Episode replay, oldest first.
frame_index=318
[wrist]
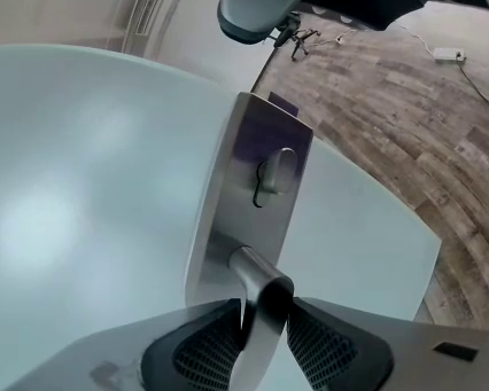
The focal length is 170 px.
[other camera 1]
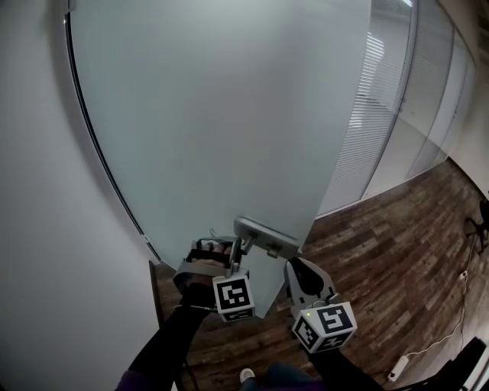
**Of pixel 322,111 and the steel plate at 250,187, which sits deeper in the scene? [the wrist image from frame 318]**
Pixel 322,111

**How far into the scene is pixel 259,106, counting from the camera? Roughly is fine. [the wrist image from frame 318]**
12 cm

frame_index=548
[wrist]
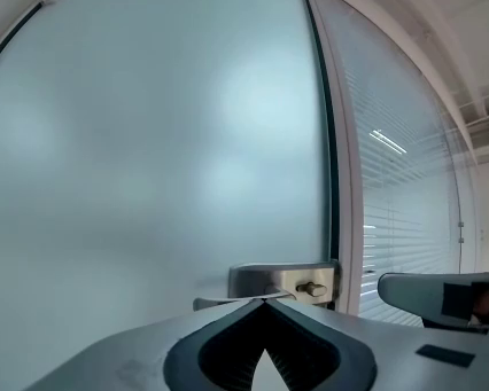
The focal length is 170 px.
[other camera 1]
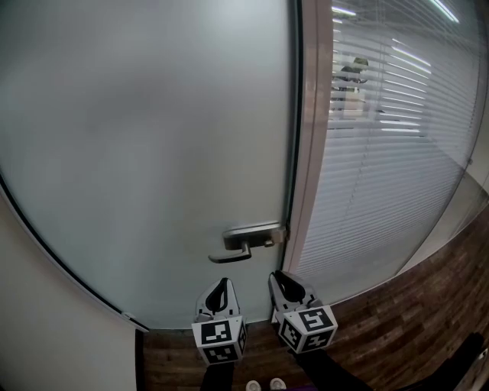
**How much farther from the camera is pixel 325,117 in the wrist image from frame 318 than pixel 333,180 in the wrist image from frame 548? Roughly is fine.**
129 cm

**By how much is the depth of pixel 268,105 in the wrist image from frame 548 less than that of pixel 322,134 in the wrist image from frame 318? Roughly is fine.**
128 cm

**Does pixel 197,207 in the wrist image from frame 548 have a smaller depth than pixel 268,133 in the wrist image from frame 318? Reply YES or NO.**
NO

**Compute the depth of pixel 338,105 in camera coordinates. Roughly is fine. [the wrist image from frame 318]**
147 cm

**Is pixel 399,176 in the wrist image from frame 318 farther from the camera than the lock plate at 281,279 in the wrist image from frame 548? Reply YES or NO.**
YES

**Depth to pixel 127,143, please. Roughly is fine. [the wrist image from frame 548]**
23 cm

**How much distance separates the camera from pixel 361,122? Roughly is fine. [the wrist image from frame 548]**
36 cm

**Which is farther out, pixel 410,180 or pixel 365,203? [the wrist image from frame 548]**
Pixel 410,180

